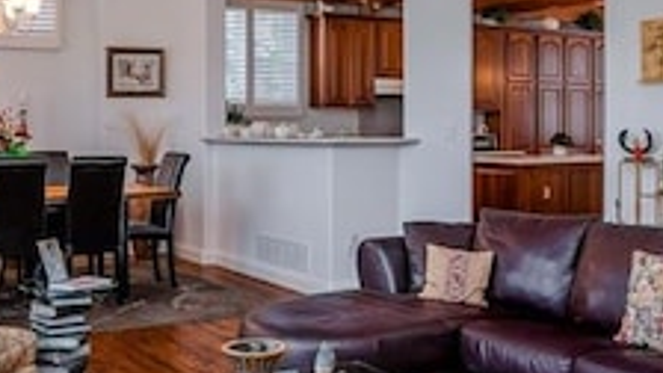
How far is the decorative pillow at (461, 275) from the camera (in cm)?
411.7
